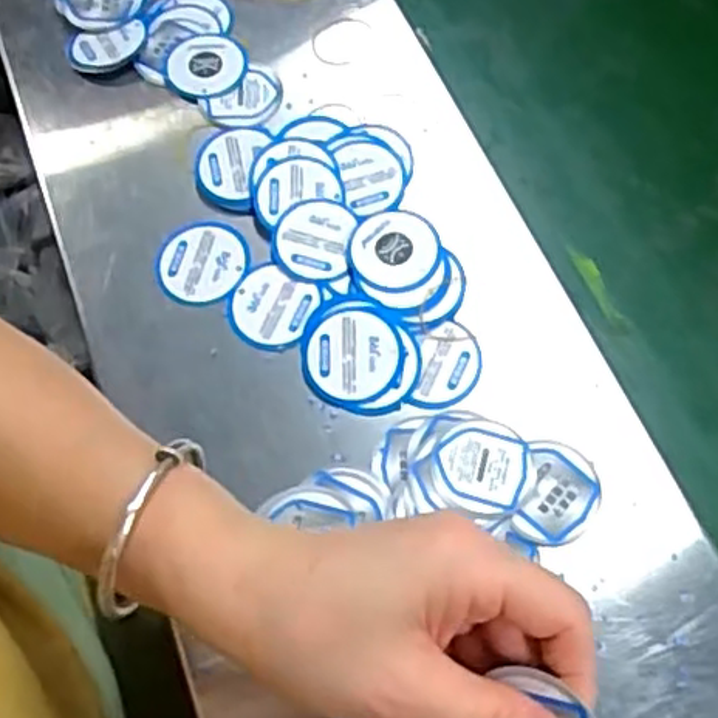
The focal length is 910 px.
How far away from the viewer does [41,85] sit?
530 mm

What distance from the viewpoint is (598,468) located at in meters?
0.44

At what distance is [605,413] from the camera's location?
1.477 ft

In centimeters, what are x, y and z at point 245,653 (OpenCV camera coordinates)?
(-3.3, 8.5, 28.3)

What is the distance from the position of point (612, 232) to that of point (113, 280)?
0.913ft

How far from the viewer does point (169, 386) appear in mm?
464

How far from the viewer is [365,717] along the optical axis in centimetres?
27.3

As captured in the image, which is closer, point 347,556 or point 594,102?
point 347,556

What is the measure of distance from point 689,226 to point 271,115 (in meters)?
0.25

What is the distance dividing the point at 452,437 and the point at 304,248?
0.13m

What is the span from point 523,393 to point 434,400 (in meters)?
0.04

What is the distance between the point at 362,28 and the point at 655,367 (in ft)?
0.87

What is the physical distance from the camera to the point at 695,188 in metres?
0.52

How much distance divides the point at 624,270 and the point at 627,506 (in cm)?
14.4

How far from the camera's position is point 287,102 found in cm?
52.7

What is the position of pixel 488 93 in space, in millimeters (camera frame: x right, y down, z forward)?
(81, -166, 548)

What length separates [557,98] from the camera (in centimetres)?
54.0

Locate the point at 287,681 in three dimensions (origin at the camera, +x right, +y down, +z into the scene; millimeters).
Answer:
(-20, 91, 278)

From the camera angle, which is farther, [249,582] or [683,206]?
[683,206]

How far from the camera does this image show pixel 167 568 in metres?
0.30
